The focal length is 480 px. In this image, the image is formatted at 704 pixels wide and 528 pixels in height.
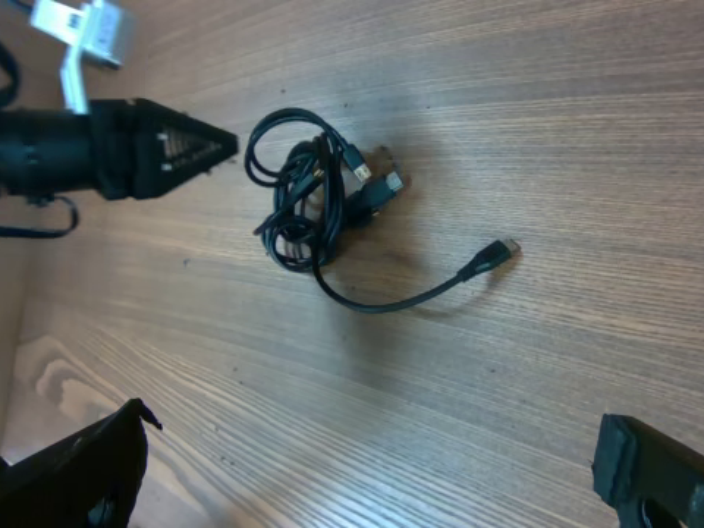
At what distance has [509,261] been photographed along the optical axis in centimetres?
32.6

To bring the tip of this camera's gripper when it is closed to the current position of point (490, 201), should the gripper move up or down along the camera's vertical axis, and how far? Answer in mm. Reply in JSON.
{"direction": "up", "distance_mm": 80}

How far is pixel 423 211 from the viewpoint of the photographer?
0.37 meters

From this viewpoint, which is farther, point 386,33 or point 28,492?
point 386,33

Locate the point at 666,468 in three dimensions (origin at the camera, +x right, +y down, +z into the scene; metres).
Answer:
(0.050, 0.033, 0.072)

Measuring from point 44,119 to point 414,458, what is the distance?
1.128ft

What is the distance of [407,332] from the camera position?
373mm

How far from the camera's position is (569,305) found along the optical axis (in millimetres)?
299

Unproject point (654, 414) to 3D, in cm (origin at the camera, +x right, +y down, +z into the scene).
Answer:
(17.5, 8.7, 26.3)

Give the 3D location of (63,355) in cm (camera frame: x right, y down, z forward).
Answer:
(-44.2, 14.1, 75.3)

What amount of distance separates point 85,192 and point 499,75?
2.211 ft

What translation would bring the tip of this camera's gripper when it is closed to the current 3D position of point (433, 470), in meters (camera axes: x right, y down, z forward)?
(0.055, 0.117, 0.252)

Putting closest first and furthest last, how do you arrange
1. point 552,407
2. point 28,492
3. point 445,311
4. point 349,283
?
point 28,492
point 552,407
point 445,311
point 349,283

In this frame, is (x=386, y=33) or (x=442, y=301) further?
(x=386, y=33)

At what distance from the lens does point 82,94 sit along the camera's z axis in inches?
12.75

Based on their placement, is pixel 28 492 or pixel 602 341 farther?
pixel 602 341

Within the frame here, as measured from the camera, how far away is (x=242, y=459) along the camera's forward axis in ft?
1.56

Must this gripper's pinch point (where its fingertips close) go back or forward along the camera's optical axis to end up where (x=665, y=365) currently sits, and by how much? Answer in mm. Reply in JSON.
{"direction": "forward", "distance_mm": 168}

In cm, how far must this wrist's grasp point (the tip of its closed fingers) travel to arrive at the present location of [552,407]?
24.6

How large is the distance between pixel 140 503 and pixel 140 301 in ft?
0.81

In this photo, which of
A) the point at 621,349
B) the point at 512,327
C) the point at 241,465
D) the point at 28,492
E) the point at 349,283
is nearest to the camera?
the point at 28,492

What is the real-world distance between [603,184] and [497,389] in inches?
6.00

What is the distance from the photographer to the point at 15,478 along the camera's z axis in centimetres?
6.7

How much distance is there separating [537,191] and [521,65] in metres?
0.10

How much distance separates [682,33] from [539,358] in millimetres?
218

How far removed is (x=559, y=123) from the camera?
0.31 meters

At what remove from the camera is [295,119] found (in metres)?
0.40
